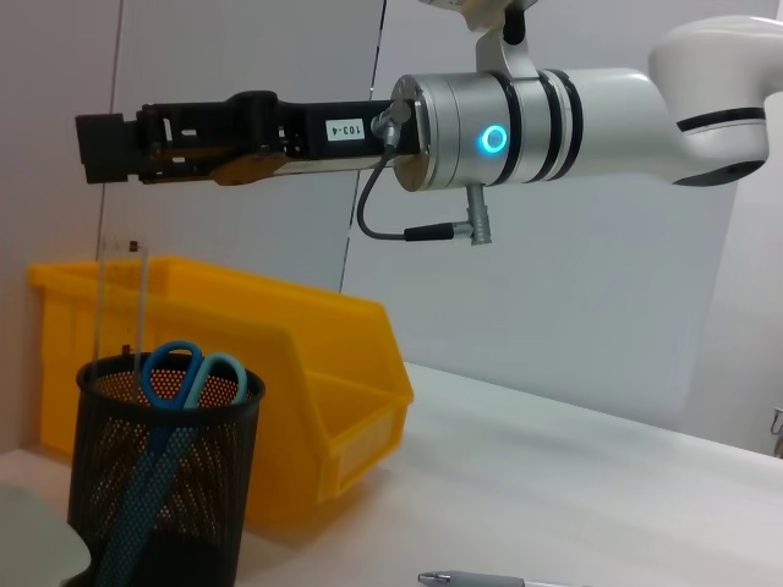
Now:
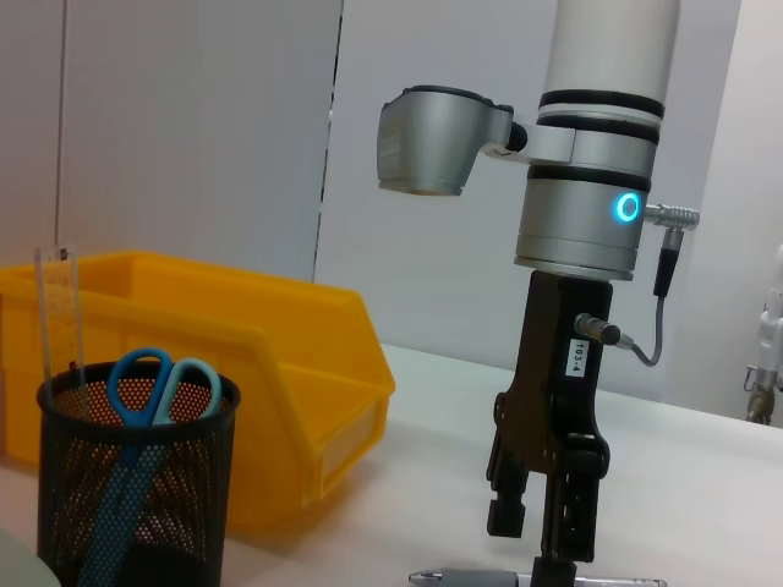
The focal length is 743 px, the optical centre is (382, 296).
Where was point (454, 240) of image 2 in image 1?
[479, 262]
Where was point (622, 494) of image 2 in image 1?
[633, 515]
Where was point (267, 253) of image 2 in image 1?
[296, 267]
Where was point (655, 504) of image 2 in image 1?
[666, 526]
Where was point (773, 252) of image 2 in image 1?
out of view
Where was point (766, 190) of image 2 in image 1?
out of view
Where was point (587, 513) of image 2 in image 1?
moved
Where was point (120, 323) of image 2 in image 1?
[155, 319]
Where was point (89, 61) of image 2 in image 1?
[139, 75]
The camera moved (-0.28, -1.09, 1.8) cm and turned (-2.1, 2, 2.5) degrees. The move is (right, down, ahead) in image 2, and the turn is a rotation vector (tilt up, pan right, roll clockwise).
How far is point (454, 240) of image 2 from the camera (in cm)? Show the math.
Match in image 1: (479, 262)
Lens distortion: small
With the camera's turn undone = (479, 262) rotated by (2.1, -2, -2.5) degrees = (451, 231)
Disparity in y = 231 - 240 = -9 px, too small to triangulate
Depth by eye ≈ 82.0 cm
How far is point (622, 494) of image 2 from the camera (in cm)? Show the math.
Match in image 1: (633, 515)
Lens distortion: small
With the camera's turn undone = (633, 515) rotated by (2.1, -2, -2.5) degrees = (611, 473)
Disparity in y = 473 - 494 = -21 px
Pixels from centre = 473 - 296 = 177 px
Depth = (focal length * move down - pixels from centre * move ahead) / disparity = (743 * (-1.09) - 177 * 1.8) / (-21) = (-809.87 - 318.6) / (-21) = -1128.47 / (-21) = 53.7 cm
